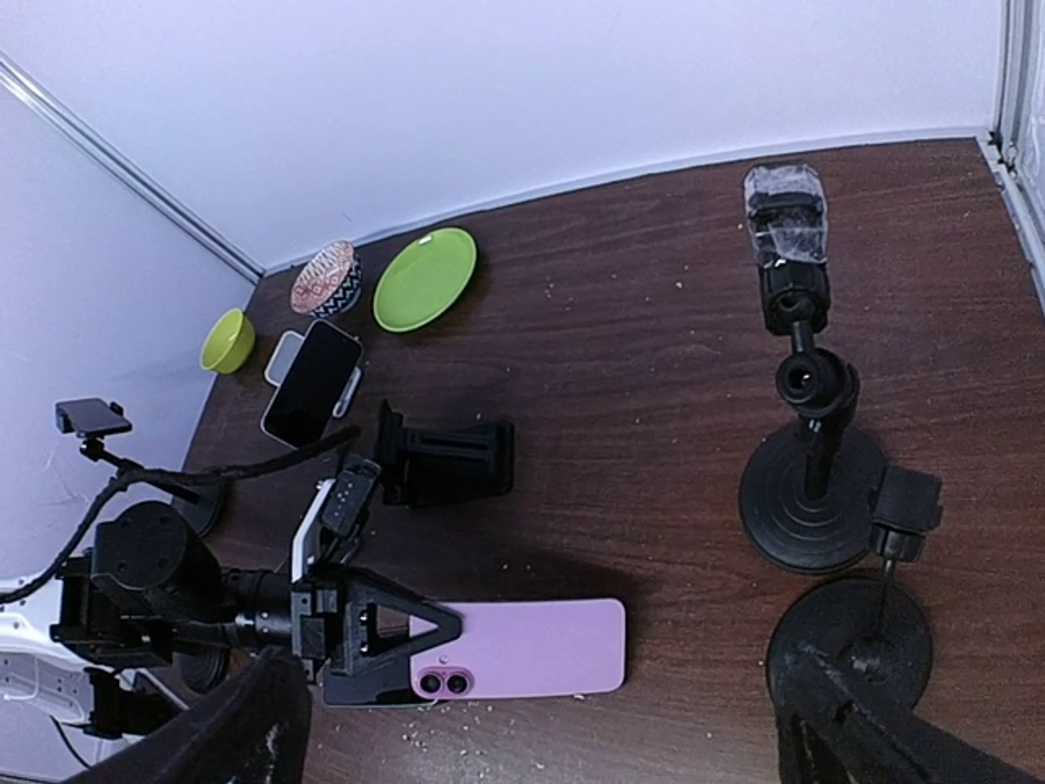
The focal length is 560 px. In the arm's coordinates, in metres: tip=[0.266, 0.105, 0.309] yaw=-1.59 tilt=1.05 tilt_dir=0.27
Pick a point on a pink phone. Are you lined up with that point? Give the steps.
Pink phone: pixel (516, 649)
Going straight down, the gripper lands at: (740, 685)
Error right in the image ≈ -0.134 m
Error up in the image ≈ 0.035 m
Image right, in the arm's axes = (cos(yaw), sin(yaw)) = (cos(-1.59), sin(-1.59)) = (-0.019, -1.000)
Image up, in the arm's axes = (-sin(yaw), cos(yaw)) = (1.000, -0.019)
Move = error right × image right + error up × image up = -0.134 × (-0.019, -1.000) + 0.035 × (1.000, -0.019) = (0.038, 0.133) m
Target = tip + move = (0.266, 0.105) + (0.038, 0.133) = (0.304, 0.238) m
Distance to move = √(0.038² + 0.133²) = 0.138 m
Lined up (within 0.02 m)? 0.138 ≥ 0.02, so no
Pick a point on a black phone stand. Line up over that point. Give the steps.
Black phone stand: pixel (462, 472)
Going straight down, the gripper lands at: (740, 685)
Error right in the image ≈ -0.218 m
Error up in the image ≈ 0.203 m
Image right, in the arm's axes = (cos(yaw), sin(yaw)) = (cos(-1.59), sin(-1.59)) = (-0.019, -1.000)
Image up, in the arm's axes = (-sin(yaw), cos(yaw)) = (1.000, -0.019)
Move = error right × image right + error up × image up = -0.218 × (-0.019, -1.000) + 0.203 × (1.000, -0.019) = (0.207, 0.214) m
Target = tip + move = (0.266, 0.105) + (0.207, 0.214) = (0.473, 0.319) m
Distance to move = √(0.207² + 0.214²) = 0.298 m
Lined up before the move (within 0.02 m)? 0.298 ≥ 0.02, so no
